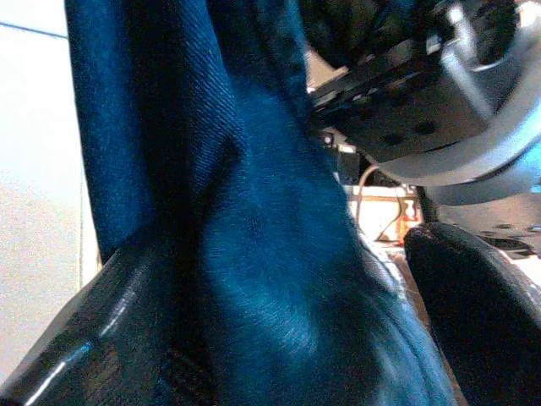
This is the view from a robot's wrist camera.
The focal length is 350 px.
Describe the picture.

A large piece of dark blue cloth fills the middle of a close-up view, with black gripper parts at the lower edges, a grey and white machine part at the upper right and a pale surface on the left.

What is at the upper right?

It is a blurry grey and white mechanical part that looks like part of a robot arm.

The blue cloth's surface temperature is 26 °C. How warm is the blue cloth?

26 °C

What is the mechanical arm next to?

The mechanical arm is next to a piece of blue fabric.

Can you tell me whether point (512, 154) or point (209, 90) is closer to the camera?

point (209, 90)

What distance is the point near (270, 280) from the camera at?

8.6 centimeters

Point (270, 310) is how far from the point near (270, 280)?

0.8 centimeters

